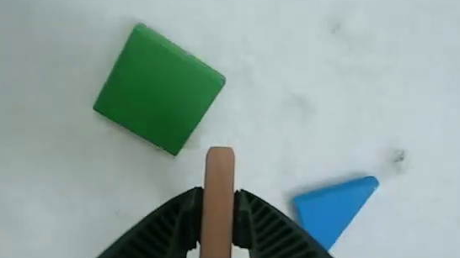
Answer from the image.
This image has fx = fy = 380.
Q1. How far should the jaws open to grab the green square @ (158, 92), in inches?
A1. Looks like 1.4 in.

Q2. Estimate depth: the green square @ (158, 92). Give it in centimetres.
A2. 13.4 cm.

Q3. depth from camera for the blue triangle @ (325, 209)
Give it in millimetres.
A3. I'd say 157 mm.

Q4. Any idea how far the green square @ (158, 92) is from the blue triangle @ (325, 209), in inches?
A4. Roughly 3.2 in in a straight line.

